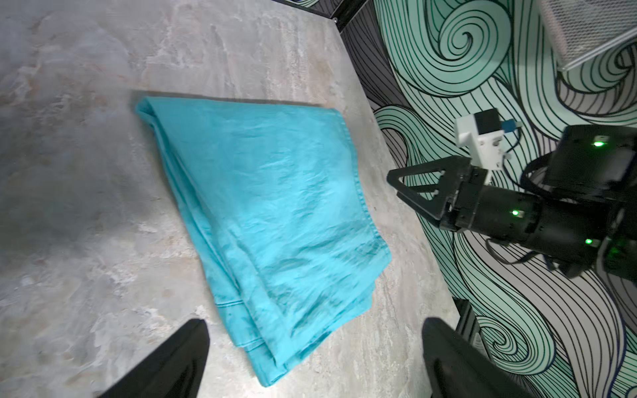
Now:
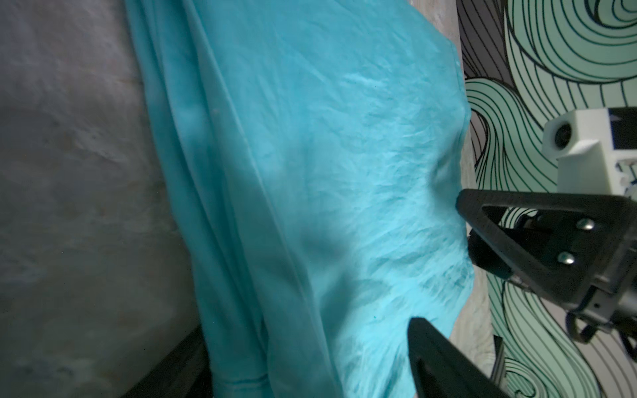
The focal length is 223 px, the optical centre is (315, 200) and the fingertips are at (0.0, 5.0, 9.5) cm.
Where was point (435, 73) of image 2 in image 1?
[323, 137]
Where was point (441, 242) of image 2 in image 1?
[348, 231]
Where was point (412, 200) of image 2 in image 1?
[318, 212]
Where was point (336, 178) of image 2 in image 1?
[263, 215]
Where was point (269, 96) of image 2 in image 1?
[220, 194]
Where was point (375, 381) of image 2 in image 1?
[302, 305]
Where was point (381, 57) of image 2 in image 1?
[282, 147]
